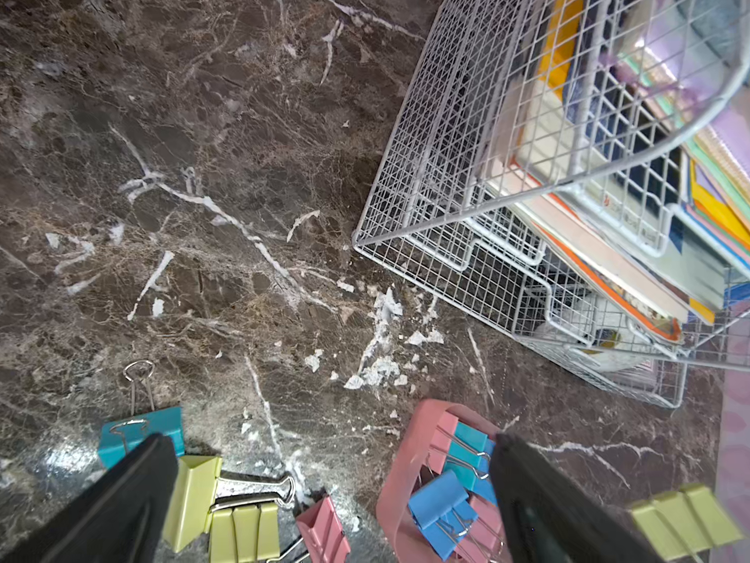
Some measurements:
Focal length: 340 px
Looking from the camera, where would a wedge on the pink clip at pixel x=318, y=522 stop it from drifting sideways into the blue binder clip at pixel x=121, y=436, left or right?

left

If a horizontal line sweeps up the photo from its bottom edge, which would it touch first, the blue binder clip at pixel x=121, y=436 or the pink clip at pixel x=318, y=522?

the pink clip

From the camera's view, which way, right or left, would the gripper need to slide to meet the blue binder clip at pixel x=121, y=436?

left

